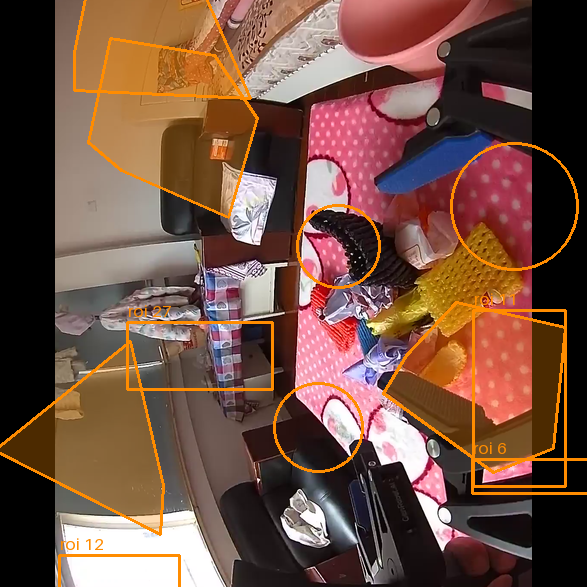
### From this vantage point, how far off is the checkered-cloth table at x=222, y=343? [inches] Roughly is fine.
66

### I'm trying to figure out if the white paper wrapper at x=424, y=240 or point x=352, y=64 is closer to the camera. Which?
white paper wrapper at x=424, y=240

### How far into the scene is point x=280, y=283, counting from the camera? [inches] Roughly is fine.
73

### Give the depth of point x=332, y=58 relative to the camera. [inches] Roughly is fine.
23

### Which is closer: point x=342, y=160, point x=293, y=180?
point x=342, y=160

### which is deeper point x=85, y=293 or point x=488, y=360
point x=85, y=293

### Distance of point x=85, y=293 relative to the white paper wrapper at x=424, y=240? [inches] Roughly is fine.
94

